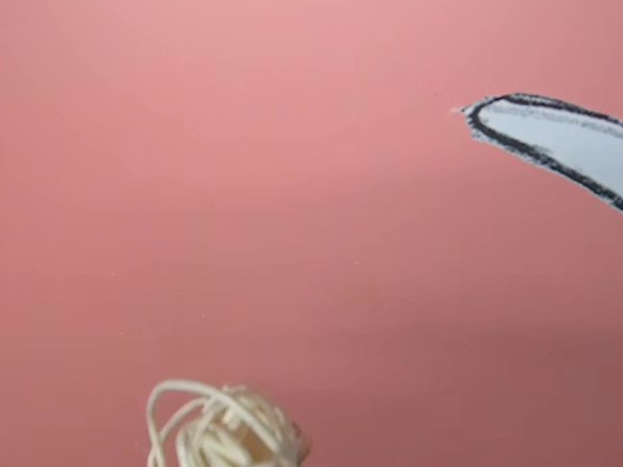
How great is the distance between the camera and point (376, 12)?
0.29 m

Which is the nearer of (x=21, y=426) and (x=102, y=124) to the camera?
(x=102, y=124)

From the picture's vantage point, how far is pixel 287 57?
0.30m

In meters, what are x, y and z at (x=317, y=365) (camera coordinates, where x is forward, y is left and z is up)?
(0.345, -0.001, -0.065)

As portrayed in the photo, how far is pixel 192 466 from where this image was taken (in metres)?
0.09

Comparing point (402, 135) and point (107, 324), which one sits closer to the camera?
point (402, 135)

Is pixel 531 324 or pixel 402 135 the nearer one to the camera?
pixel 402 135

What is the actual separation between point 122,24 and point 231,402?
0.808ft

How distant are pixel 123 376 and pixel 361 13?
0.725 feet

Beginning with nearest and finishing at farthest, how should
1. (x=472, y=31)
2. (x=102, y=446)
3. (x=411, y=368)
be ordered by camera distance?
1. (x=472, y=31)
2. (x=411, y=368)
3. (x=102, y=446)

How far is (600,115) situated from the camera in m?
0.29

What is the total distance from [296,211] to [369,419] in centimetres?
11.4

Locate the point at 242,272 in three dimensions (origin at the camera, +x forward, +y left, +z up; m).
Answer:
(0.332, 0.038, -0.019)

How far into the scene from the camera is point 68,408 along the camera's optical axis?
0.37m

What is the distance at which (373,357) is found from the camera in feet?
1.12

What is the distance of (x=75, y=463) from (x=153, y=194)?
0.17m

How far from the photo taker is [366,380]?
13.58 inches

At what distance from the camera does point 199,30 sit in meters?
0.29

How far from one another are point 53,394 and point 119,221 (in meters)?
0.11

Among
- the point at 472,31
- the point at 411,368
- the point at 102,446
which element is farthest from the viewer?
the point at 102,446

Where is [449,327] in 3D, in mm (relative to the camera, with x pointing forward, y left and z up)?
(331, -65, -43)

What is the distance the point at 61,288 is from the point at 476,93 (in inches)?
9.11

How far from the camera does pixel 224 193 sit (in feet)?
1.05
